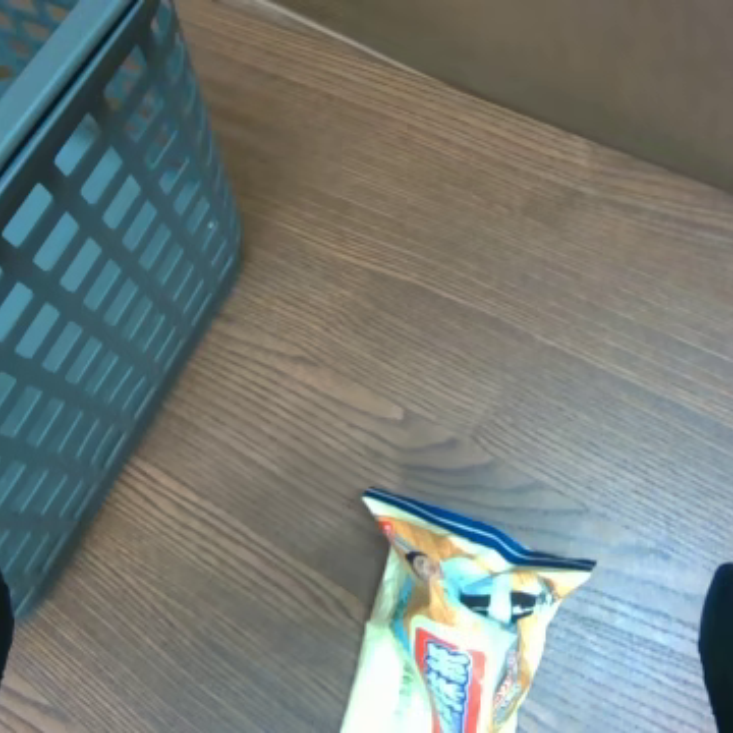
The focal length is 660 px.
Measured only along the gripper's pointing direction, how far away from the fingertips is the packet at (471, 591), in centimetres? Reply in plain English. In the gripper's forward direction, the gap from the tips to the packet at (471, 591) measures 19.5 centimetres.
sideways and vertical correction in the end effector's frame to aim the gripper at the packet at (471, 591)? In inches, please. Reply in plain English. The sideways and vertical offset from the gripper's axis to the packet at (471, 591) is 2.7 inches right and 7.5 inches down.
